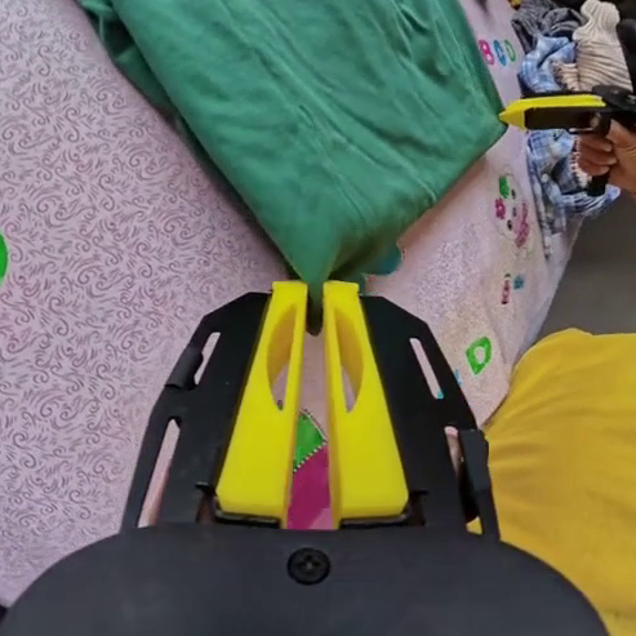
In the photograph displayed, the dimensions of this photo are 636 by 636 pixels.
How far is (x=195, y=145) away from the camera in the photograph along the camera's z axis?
15.4 cm

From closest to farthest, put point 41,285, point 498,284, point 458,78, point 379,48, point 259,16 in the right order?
point 41,285
point 259,16
point 379,48
point 458,78
point 498,284

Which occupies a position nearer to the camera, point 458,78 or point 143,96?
point 143,96

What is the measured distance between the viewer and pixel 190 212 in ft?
0.516

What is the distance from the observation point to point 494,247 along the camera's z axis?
1.168ft

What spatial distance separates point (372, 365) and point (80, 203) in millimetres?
131

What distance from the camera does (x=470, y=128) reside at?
26.1 centimetres

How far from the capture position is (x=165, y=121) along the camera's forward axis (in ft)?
0.470

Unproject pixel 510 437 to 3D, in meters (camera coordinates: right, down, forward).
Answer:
(0.197, 0.124, 0.334)

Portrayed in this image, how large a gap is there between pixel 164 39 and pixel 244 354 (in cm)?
14.2

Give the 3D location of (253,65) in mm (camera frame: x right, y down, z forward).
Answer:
(-30, -120, 145)

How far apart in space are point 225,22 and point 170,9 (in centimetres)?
2.7

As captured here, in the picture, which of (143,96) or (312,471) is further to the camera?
(312,471)

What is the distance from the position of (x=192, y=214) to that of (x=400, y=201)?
0.390 feet

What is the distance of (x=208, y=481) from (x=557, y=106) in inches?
14.15

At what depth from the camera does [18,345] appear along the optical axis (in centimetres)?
11.5

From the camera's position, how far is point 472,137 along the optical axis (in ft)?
0.861

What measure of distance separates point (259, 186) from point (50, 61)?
11.3 cm

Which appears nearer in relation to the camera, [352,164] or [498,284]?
[352,164]

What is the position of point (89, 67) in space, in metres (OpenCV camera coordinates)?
(-0.100, -0.109, 0.115)

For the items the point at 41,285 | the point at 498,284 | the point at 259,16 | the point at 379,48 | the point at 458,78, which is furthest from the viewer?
the point at 498,284

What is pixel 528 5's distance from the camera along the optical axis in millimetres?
407

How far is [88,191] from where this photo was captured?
0.127m
